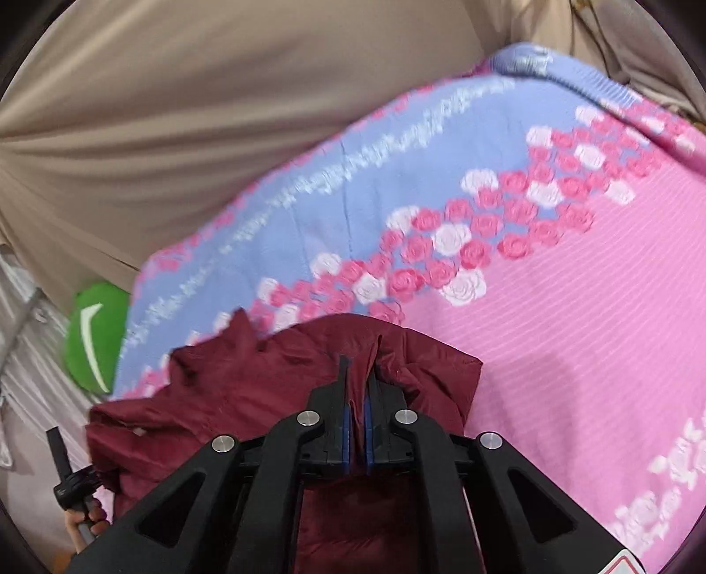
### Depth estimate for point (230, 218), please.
about 50 centimetres

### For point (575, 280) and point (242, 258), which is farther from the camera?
point (242, 258)

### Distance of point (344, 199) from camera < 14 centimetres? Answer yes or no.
no

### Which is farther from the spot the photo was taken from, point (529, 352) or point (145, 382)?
point (145, 382)

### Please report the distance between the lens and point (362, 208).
about 32 centimetres

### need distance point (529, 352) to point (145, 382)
about 64 centimetres

